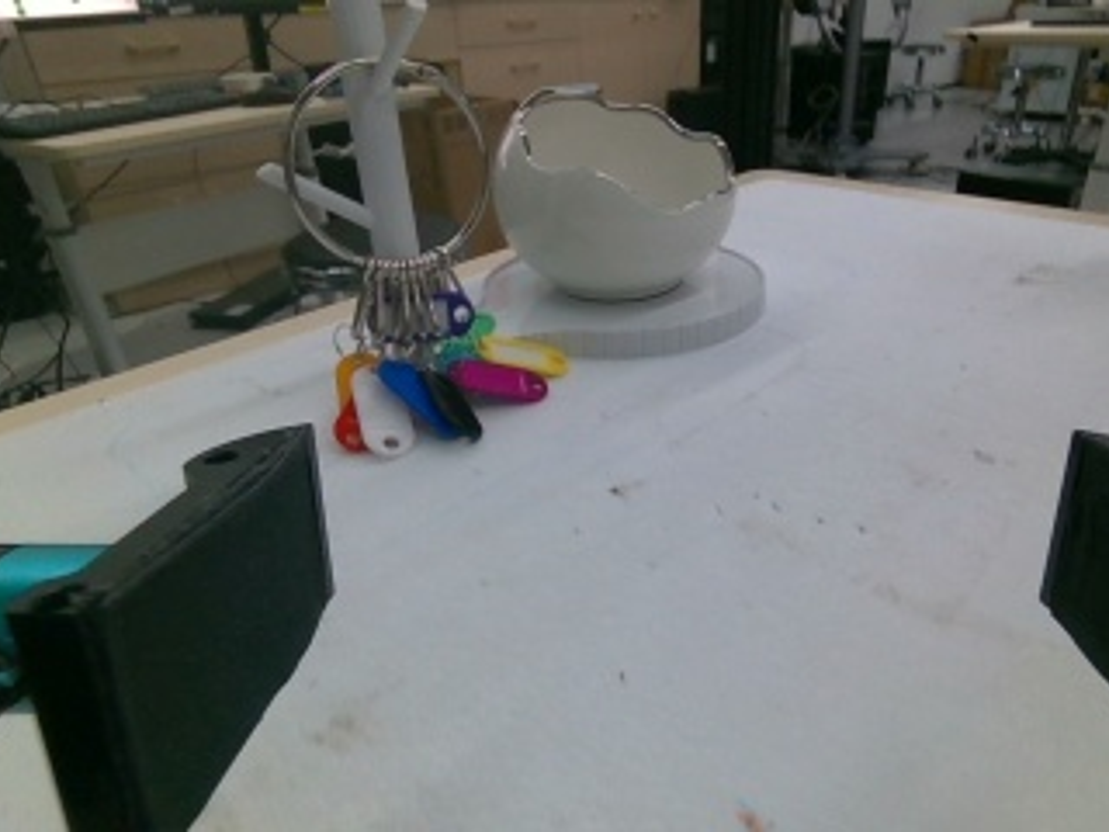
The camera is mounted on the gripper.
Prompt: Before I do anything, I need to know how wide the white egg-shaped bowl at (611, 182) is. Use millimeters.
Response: 124

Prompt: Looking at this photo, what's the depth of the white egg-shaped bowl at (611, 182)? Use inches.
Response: 14.3

